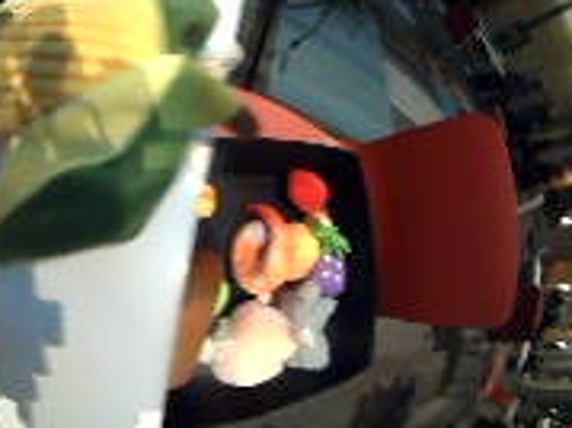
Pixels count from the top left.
distance from camera to the surface at (365, 298) = 39.2 cm
depth reading for the surface at (238, 359) = 30.3 cm
farther-by the surface at (381, 273) vs the surface at (436, 250) = 7.5 cm
the surface at (129, 375) or the surface at (250, 151) farther away = the surface at (250, 151)
depth to the surface at (151, 305) = 9.7 cm
